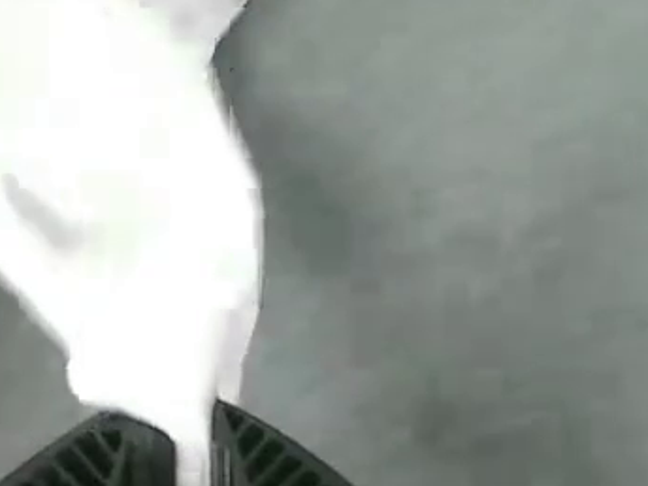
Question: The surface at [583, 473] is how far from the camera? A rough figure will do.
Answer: 30 cm.

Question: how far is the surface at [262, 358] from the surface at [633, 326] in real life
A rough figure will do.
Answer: 13 cm.

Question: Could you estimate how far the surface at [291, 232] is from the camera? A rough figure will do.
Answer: 27 cm.

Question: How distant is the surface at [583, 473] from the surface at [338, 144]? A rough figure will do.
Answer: 14 cm.

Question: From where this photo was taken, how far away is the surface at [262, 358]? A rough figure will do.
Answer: 27 cm.

